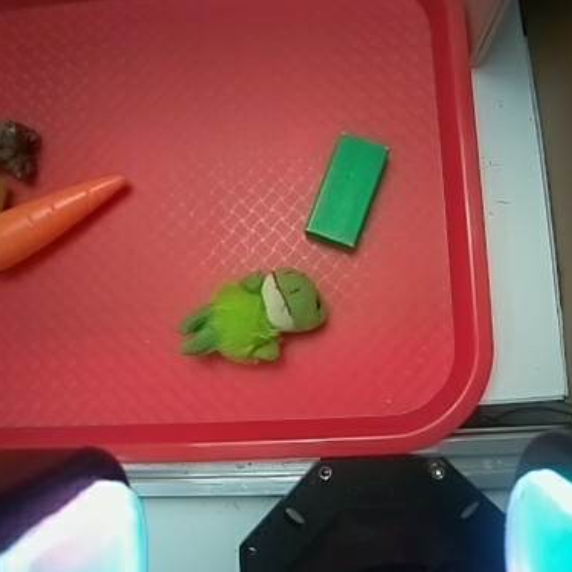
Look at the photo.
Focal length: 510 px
breadth of the green block near (350, 191) (cm): 3.0
the green block near (350, 191) longest visible dimension (cm): 6.3
